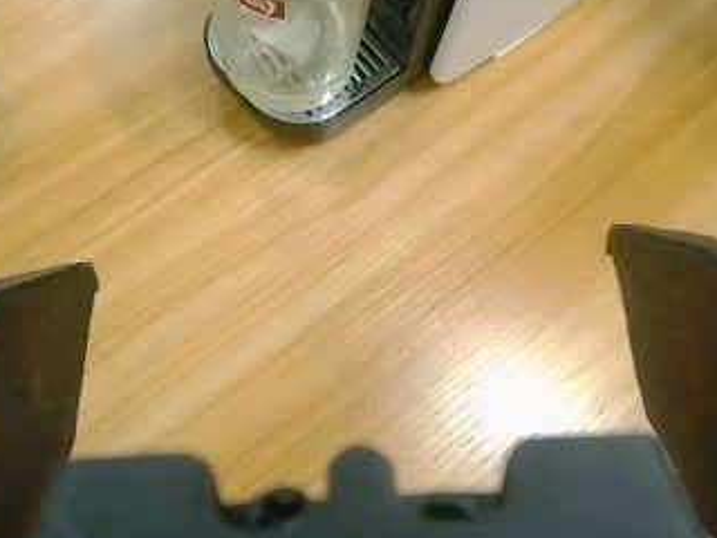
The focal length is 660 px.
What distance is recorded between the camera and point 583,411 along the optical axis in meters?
0.32

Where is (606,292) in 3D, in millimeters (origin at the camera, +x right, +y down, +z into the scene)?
(126, 12, 342)

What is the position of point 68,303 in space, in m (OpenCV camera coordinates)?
(-0.049, 0.006, 0.111)

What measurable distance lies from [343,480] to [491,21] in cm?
31.9

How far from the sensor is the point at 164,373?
11.54 inches

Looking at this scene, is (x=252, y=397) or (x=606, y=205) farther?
(x=606, y=205)

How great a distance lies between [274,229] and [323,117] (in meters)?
0.06

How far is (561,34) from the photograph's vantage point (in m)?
0.39

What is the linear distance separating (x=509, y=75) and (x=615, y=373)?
172 millimetres

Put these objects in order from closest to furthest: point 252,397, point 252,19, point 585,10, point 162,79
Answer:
point 252,19, point 252,397, point 162,79, point 585,10

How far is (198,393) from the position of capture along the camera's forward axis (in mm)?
292

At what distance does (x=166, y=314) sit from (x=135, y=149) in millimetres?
86

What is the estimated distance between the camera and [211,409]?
0.955 ft

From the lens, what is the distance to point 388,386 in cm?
30.7

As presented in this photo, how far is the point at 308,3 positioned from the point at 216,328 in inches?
5.63

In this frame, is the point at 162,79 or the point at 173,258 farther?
the point at 162,79

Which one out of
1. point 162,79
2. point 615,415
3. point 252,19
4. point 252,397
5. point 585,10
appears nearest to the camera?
point 252,19

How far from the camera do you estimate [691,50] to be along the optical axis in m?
0.41

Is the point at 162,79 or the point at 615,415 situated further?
the point at 162,79

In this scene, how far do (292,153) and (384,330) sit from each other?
102 mm

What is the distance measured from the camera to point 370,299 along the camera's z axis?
12.62 inches

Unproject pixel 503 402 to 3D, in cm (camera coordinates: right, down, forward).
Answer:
(6.9, 6.3, 31.3)

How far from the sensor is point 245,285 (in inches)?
12.32
